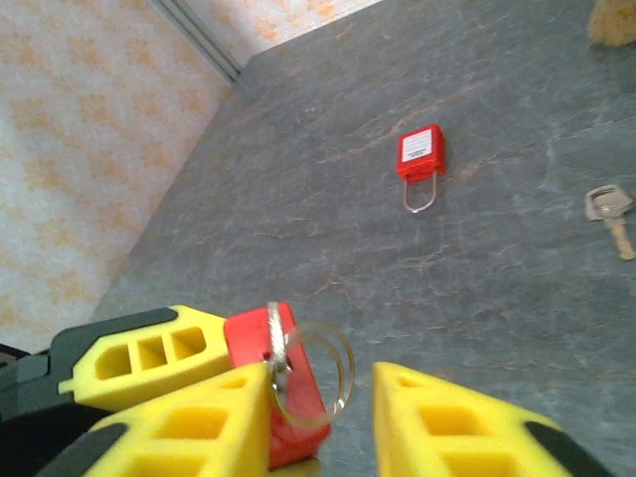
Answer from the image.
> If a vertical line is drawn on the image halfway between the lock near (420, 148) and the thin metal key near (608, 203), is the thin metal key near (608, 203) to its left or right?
right
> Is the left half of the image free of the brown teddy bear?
yes
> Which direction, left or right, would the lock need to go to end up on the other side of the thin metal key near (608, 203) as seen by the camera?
right
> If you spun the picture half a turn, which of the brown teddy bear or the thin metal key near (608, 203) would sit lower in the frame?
the brown teddy bear
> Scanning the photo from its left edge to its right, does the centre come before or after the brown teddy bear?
before
